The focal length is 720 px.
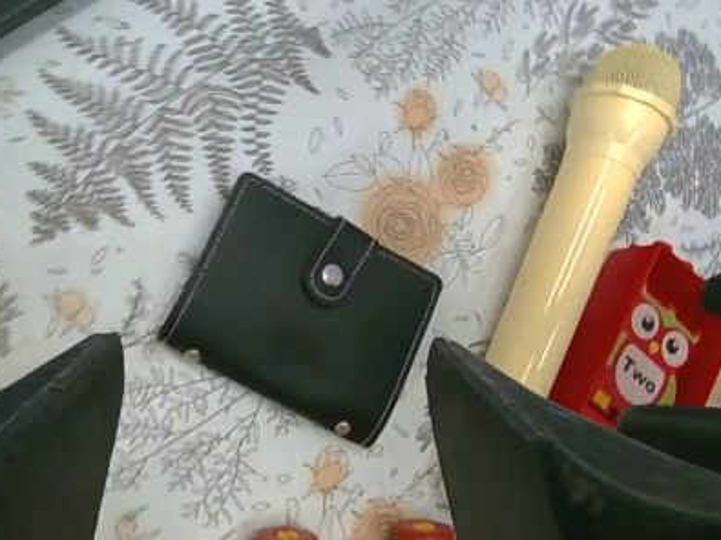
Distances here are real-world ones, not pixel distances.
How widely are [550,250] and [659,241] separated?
0.065 meters

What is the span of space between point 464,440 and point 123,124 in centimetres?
21.8

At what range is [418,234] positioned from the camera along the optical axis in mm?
344

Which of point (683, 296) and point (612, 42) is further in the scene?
point (612, 42)

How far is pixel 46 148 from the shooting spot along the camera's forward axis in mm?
276

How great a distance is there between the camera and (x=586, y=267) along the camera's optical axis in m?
0.341

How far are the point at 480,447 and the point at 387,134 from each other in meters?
0.239

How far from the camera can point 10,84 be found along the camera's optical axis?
0.891ft

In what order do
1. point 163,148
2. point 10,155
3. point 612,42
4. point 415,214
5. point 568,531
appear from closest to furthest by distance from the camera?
point 568,531 < point 10,155 < point 163,148 < point 415,214 < point 612,42

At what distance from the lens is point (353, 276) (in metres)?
0.308

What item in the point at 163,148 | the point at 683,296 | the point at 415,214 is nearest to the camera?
the point at 163,148

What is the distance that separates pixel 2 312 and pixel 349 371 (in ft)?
0.470

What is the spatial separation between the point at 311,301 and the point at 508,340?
96 millimetres

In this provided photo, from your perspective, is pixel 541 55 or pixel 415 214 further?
pixel 541 55

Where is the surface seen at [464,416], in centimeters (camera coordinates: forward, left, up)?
(13.0, -1.8, -2.6)

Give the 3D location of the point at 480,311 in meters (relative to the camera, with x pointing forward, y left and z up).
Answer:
(0.356, -0.058, -0.020)

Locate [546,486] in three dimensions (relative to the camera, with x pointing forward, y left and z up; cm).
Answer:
(9.2, -2.3, -2.7)

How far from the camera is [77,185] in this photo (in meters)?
0.281

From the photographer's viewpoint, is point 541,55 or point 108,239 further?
point 541,55

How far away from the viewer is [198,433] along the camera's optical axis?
11.65 inches

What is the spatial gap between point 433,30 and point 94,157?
17.5 centimetres

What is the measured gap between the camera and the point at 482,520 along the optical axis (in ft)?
0.390

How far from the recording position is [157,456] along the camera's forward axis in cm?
28.9
